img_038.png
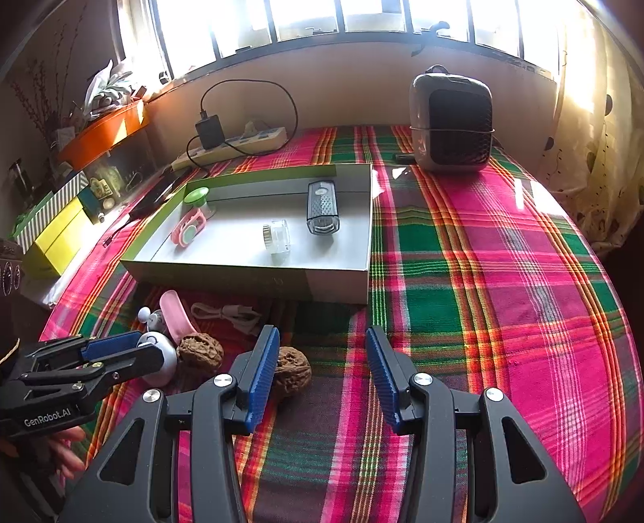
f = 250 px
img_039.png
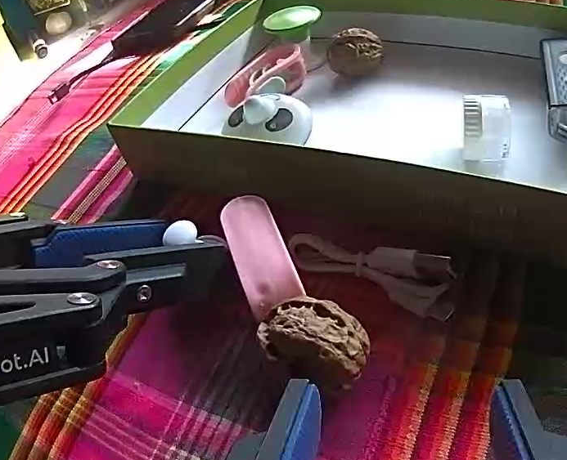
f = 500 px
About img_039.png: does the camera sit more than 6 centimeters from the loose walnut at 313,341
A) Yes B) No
A) Yes
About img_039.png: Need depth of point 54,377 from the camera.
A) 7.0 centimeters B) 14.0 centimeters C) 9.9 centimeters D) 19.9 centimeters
C) 9.9 centimeters
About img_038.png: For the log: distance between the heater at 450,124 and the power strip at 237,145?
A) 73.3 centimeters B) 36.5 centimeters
B) 36.5 centimeters
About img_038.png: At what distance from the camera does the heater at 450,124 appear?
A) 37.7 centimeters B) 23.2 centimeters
B) 23.2 centimeters
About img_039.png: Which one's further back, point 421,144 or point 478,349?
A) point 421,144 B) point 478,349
A) point 421,144
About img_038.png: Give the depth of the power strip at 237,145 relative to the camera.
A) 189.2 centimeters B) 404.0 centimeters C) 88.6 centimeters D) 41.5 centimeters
D) 41.5 centimeters
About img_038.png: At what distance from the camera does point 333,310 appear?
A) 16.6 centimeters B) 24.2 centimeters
A) 16.6 centimeters
